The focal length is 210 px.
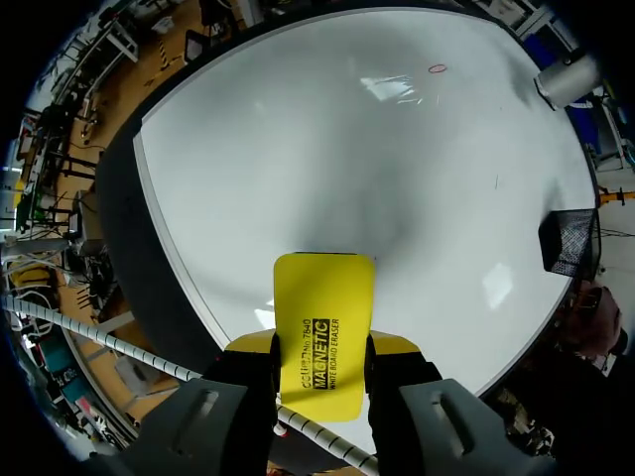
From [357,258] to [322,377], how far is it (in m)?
0.06

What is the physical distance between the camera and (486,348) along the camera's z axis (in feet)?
0.58

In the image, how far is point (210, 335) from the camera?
177mm

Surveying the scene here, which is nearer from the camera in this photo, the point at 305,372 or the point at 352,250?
the point at 305,372

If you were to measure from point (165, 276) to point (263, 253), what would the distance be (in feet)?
0.40

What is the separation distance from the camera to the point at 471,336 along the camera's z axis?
176 mm

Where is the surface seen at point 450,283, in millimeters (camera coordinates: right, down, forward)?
(124, 39, 173)

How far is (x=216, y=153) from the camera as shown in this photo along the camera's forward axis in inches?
6.68

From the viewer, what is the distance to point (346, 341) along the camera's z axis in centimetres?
8.8

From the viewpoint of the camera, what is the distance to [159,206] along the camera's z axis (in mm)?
172

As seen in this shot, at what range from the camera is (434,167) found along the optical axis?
0.553 feet

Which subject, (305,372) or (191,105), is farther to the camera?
(191,105)

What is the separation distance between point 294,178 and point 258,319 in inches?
5.08

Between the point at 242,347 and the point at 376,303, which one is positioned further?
the point at 376,303

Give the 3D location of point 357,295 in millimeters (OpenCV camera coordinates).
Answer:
(16, 23, 91)

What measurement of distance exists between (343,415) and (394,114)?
24.1cm

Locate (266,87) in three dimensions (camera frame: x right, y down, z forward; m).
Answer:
(-0.058, -0.159, 0.166)

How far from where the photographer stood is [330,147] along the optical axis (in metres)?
0.17

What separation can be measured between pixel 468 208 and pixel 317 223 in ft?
0.50

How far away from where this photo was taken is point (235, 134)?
16.9 centimetres

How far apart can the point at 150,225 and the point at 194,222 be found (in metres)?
0.07
